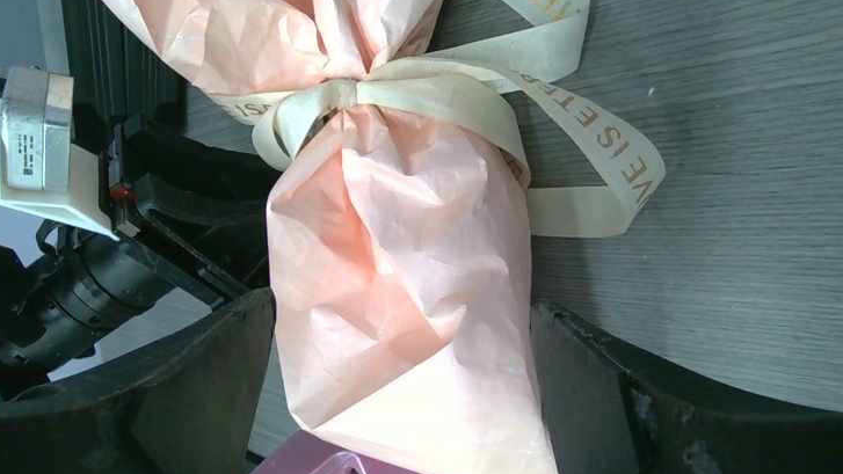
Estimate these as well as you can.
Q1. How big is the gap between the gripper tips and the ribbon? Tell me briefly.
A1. The gap is 0.116 m.

